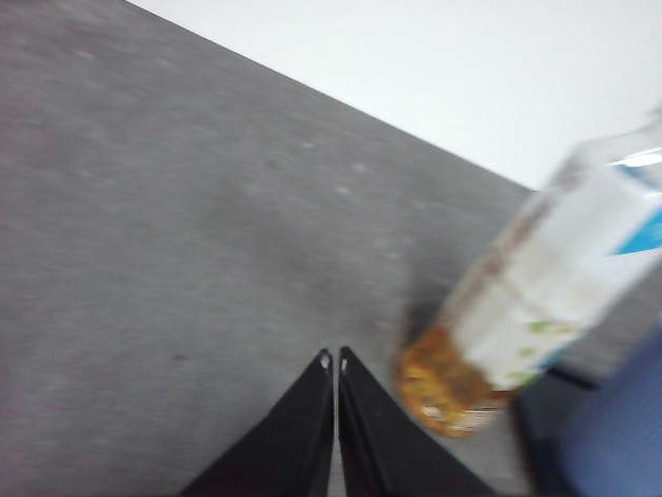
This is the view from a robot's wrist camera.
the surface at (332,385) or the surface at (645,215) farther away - The surface at (645,215)
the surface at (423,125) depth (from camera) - 68.6cm
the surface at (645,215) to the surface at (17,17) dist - 53.2cm
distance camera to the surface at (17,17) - 45.1cm
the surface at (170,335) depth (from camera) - 26.0cm
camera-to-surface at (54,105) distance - 37.1cm
